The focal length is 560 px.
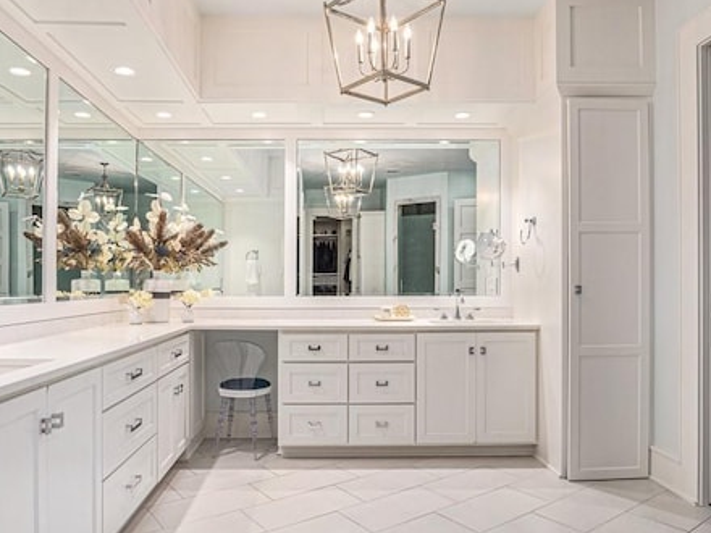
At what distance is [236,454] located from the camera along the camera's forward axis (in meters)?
3.63

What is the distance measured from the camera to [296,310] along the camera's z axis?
4093 millimetres

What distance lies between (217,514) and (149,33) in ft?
7.32

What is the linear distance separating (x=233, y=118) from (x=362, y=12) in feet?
3.62

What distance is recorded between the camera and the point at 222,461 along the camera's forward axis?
137 inches

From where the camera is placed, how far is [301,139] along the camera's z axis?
416 centimetres

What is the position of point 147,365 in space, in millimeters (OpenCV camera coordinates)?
(-992, 477, 2674)

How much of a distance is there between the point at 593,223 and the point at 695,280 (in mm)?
593

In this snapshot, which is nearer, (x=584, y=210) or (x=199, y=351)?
(x=584, y=210)

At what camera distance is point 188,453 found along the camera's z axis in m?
3.52

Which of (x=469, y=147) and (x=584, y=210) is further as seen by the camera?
(x=469, y=147)

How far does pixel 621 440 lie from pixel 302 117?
9.21ft

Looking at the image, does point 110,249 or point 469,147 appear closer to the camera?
point 110,249

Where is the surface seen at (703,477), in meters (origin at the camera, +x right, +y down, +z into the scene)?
(1.73, 1.05, 2.72)

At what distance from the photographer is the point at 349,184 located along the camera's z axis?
4.19 meters

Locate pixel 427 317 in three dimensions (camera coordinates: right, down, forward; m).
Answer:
(0.52, 0.37, 4.05)

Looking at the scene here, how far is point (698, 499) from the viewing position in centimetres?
271

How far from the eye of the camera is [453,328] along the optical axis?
352 centimetres

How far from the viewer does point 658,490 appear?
9.66 feet

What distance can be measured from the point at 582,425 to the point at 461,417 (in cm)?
73

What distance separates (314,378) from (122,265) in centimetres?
139
